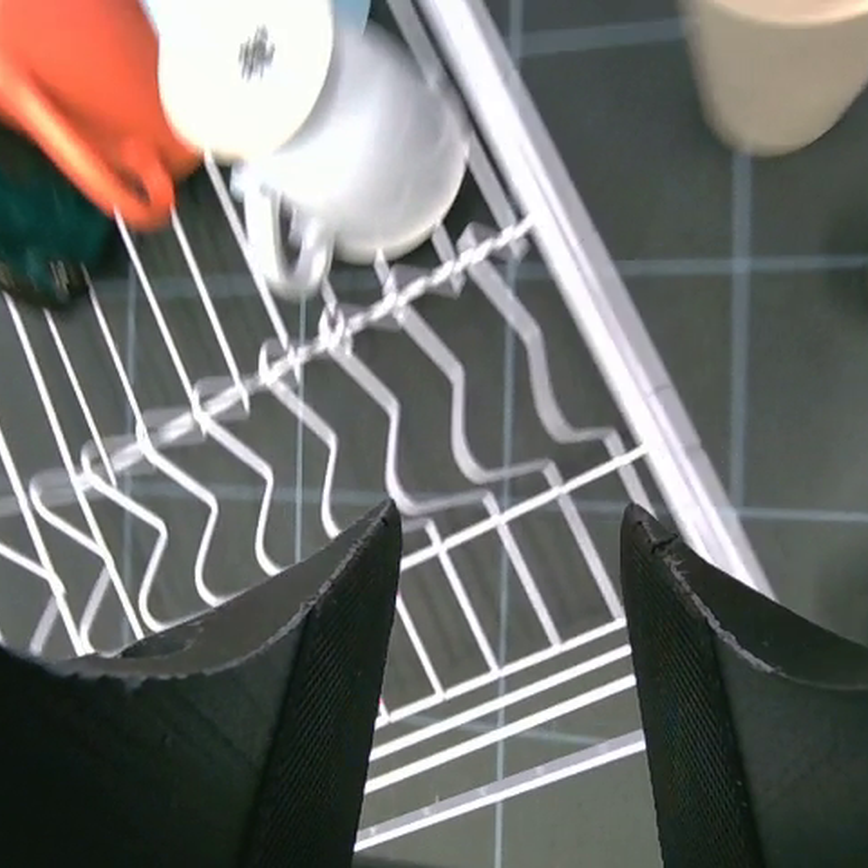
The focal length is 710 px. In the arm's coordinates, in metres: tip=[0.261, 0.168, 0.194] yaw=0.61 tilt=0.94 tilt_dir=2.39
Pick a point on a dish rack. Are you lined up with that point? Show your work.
Dish rack: pixel (111, 559)
Going straight down, the gripper lands at: (619, 489)
Error right in the image ≈ -0.278 m
Error up in the image ≈ -0.046 m
Image right, in the arm's axes = (cos(yaw), sin(yaw)) = (cos(0.61), sin(0.61)) = (0.820, 0.573)
Image up, in the arm's axes = (-sin(yaw), cos(yaw)) = (-0.573, 0.820)
Move = error right * image right + error up * image up = -0.278 * (0.820, 0.573) + (-0.046) * (-0.573, 0.820) = (-0.202, -0.197) m
Goal = tip + move = (0.261, 0.168) + (-0.202, -0.197) = (0.059, -0.029) m
Distance to move = sqrt((-0.202)^2 + (-0.197)^2) = 0.282 m
Lined up (within 0.02 m)? 0.282 >= 0.02, so no
